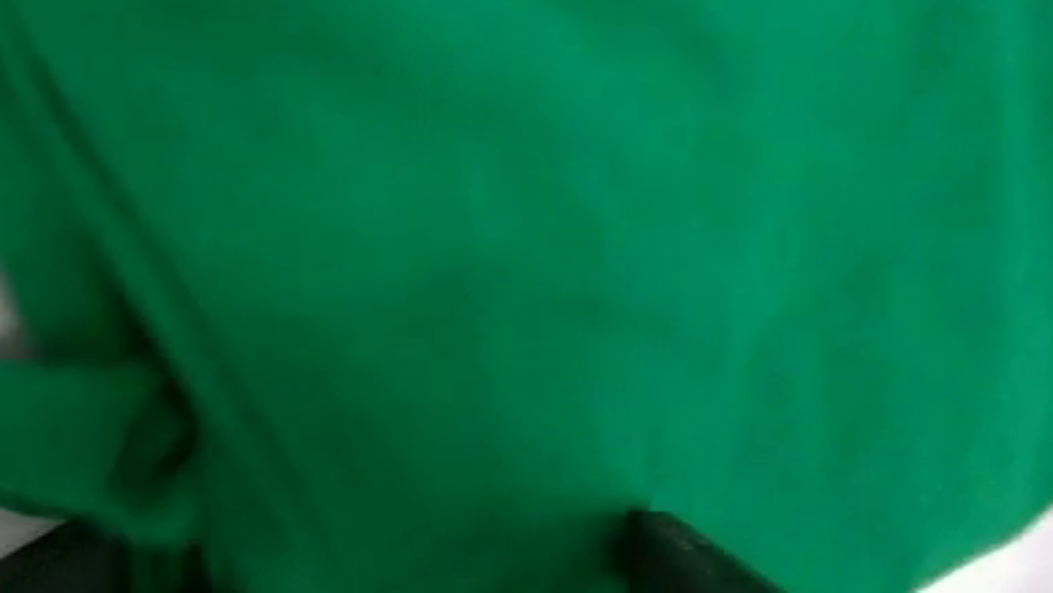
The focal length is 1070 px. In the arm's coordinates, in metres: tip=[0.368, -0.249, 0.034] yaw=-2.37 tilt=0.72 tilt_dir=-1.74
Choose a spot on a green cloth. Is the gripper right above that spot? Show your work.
Green cloth: at (488, 150)
Where the gripper would land: (370, 533)
Offset right in the picture: about 0.010 m
Offset up in the picture: about 0.055 m
Picture right, in the arm's axes = (cos(yaw), sin(yaw)) = (cos(-2.37), sin(-2.37)) = (-0.717, -0.697)
Picture up, in the arm's axes = (-sin(yaw), cos(yaw)) = (0.697, -0.717)
Move = offset right * picture right + offset up * picture up = 0.010 * (-0.717, -0.697) + 0.055 * (0.697, -0.717) = (0.031, -0.046) m
New position = tip + move = (0.368, -0.249) + (0.031, -0.046) = (0.399, -0.295) m
Distance to move = sqrt(0.031^2 + (-0.046)^2) = 0.055 m
Lined up (within 0.02 m)? 0.055 >= 0.02, so no
